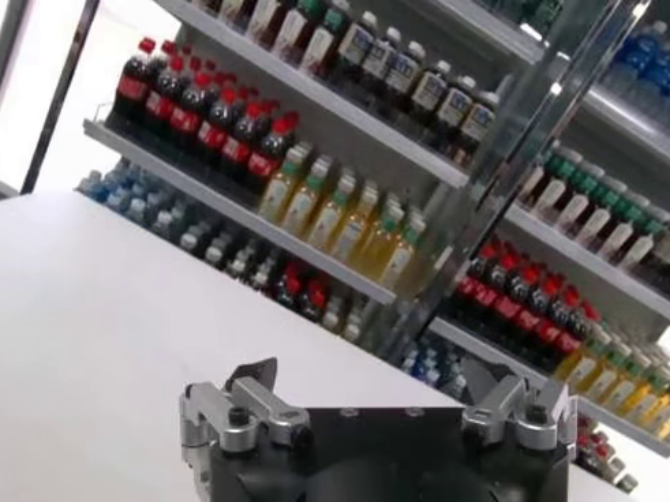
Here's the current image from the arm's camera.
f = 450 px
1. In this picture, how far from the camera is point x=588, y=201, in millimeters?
1154mm
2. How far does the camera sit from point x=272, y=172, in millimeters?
1151mm
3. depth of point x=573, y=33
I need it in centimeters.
98cm
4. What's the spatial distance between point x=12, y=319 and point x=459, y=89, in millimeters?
1046mm
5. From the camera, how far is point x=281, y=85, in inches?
53in
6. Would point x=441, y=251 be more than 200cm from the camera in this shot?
No
